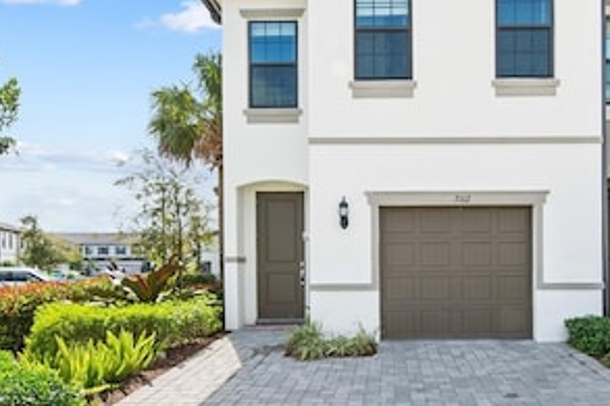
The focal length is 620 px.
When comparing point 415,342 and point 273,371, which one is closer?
point 273,371

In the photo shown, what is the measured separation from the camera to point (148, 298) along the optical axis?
11351 mm

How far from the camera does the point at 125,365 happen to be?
7883 mm

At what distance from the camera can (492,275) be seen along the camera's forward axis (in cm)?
1030

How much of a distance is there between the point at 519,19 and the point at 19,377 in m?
9.04

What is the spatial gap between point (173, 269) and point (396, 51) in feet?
18.2

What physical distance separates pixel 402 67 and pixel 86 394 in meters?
7.10

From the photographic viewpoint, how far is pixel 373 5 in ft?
35.8

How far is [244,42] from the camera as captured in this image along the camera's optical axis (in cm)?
1251

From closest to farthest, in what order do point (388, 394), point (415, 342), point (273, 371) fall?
1. point (388, 394)
2. point (273, 371)
3. point (415, 342)

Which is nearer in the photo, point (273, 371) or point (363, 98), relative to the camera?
point (273, 371)

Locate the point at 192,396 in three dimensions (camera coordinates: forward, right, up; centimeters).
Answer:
(723, -128, -226)

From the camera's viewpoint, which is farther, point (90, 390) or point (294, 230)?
point (294, 230)

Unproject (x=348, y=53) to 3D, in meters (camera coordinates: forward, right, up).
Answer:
(10.84, 0.79, 2.50)

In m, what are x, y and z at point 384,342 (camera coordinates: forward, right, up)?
(10.25, 1.35, -2.37)

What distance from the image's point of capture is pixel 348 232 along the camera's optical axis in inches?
417

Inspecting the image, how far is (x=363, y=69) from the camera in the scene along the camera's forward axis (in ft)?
35.7

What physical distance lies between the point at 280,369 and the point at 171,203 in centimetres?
1159

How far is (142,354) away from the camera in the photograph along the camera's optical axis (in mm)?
8384

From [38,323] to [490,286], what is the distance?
6.87 metres

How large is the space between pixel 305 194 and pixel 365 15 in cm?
356

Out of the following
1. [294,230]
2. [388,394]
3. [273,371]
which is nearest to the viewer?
[388,394]

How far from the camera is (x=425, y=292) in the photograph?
10.5 m
